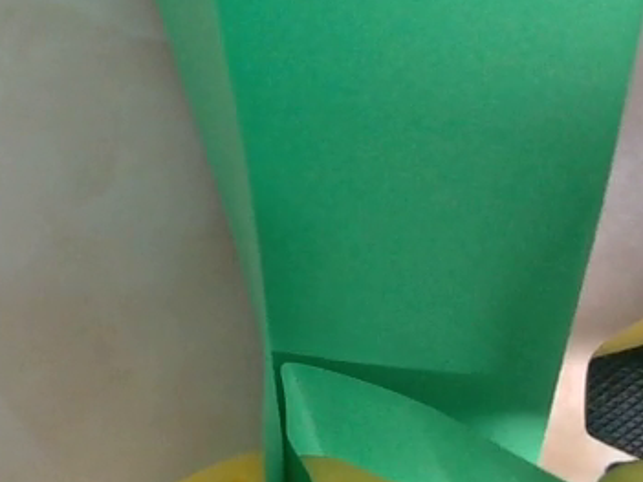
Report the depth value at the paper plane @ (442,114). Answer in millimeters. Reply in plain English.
The paper plane @ (442,114) lies at roughly 88 mm from the camera.

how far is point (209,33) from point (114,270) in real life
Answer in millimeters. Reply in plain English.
The distance from point (114,270) to point (209,33) is 33 mm.

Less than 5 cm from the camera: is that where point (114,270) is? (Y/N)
N.

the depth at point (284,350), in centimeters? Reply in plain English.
The range from the camera to point (284,350) is 10.3 cm.

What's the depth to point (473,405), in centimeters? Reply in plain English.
From where the picture was taken, point (473,405) is about 11.0 cm away.

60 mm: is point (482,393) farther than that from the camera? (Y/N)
Y.

